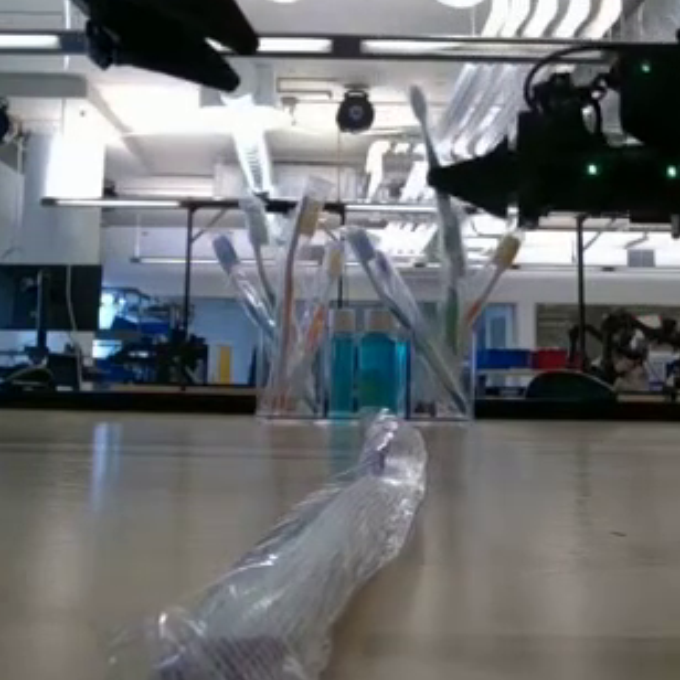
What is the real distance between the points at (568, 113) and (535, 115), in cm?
6.9
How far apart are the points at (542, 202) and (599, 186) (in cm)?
4.5
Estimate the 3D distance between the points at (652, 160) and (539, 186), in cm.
10.8
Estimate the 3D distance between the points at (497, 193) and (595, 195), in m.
0.075
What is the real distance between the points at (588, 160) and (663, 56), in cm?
9.7
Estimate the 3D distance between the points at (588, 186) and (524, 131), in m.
0.089
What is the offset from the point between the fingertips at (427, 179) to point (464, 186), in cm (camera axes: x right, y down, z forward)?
2.8, 1.0, -2.5
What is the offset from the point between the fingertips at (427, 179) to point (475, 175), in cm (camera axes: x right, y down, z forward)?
3.7, 0.1, -2.5
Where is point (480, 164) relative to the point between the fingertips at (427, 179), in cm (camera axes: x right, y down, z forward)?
4.0, -0.8, -2.9
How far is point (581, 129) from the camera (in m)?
0.587
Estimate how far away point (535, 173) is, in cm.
52.3
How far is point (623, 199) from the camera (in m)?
0.577
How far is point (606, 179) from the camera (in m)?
0.573
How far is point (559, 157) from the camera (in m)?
0.584
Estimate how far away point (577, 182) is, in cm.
57.9
